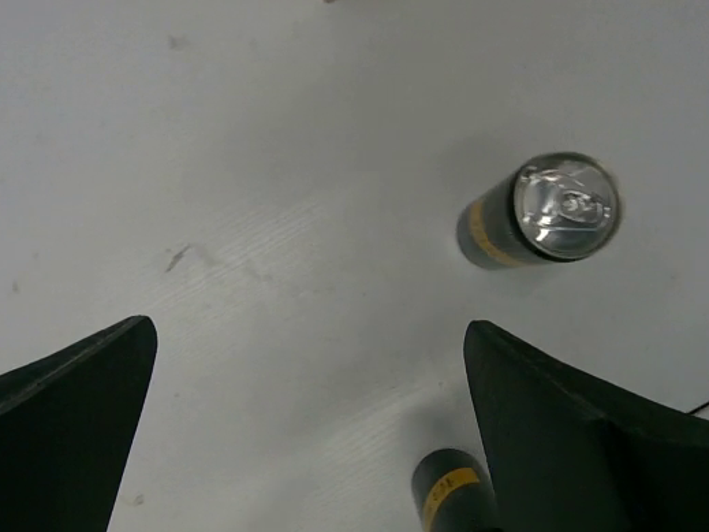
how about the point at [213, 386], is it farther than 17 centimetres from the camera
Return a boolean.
true
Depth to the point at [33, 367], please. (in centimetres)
10.2 centimetres
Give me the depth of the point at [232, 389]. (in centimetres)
40.3 centimetres
